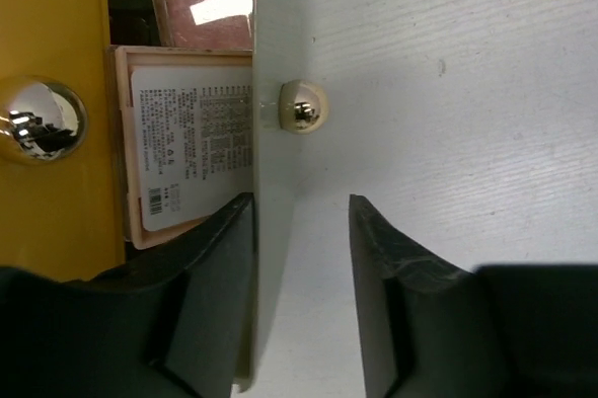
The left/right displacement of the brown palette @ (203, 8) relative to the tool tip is 0.05 m left.
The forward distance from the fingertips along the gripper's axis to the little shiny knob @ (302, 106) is 0.04 m.
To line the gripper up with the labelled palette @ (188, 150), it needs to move 0.04 m left.
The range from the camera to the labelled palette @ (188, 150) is 0.14 m.
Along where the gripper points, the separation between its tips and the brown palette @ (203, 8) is 0.09 m.
